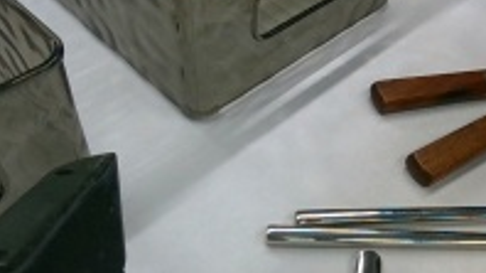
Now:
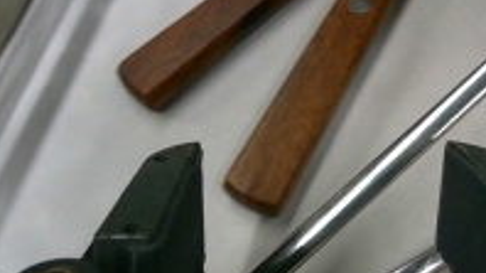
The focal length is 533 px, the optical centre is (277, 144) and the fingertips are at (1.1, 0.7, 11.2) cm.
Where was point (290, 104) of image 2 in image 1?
[459, 139]
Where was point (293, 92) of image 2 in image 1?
[462, 134]
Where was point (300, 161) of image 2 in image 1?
[454, 163]
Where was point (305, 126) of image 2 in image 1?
[463, 151]
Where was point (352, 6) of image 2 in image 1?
out of view
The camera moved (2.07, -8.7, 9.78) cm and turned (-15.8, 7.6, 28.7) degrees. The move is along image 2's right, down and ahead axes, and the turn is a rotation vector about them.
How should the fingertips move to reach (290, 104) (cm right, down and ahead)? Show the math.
In image 1: (459, 139)
Lens distortion: small
Without the rotation = (459, 139) rotated by (15.8, -7.6, -28.7) degrees = (332, -77)
Parallax in y = -77 − 104 = -181 px
Pixels from centre = -77 − 144 = -221 px
Depth = (focal length × move down − pixels from centre × move ahead) ÷ parallax = (533 × (-8.7) − (-221) × 9.78) ÷ (-181) = (-4637.1 − (-2161.38)) ÷ (-181) = -2475.72 ÷ (-181) = 13.7 cm
Right of the camera = (x − centre x) × depth ÷ focal length = (290 − 277) × 13.7 ÷ 533 = 0.3 cm
Down from the camera = (y − centre y) × depth ÷ focal length = (104 − 144) × 13.7 ÷ 533 = -1.0 cm
From the fingertips = (right, down, depth) − fingertips = (0.3, -1.0, 13.7) − (1.1, 0.7, 11.2) = (-0.8, -1.7, 2.5) cm
Would closing now pinch that exact spot? no
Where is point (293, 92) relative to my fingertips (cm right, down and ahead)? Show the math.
In image 1: (462, 134)
Lens distortion: small
Without the rotation = (462, 134) rotated by (15.8, -7.6, -28.7) degrees = (333, -84)
Parallax in y = -84 − 92 = -176 px
Pixels from centre = -84 − 144 = -228 px
Depth = (focal length × move down − pixels from centre × move ahead) ÷ parallax = (533 × (-8.7) − (-228) × 9.78) ÷ (-176) = (-4637.1 − (-2229.84)) ÷ (-176) = -2407.26 ÷ (-176) = 13.7 cm
Right of the camera = (x − centre x) × depth ÷ focal length = (293 − 277) × 13.7 ÷ 533 = 0.4 cm
Down from the camera = (y − centre y) × depth ÷ focal length = (92 − 144) × 13.7 ÷ 533 = -1.3 cm
From the fingertips = (right, down, depth) − fingertips = (0.4, -1.3, 13.7) − (1.1, 0.7, 11.2) = (-0.7, -2.0, 2.5) cm
Would closing now pinch that exact spot? no
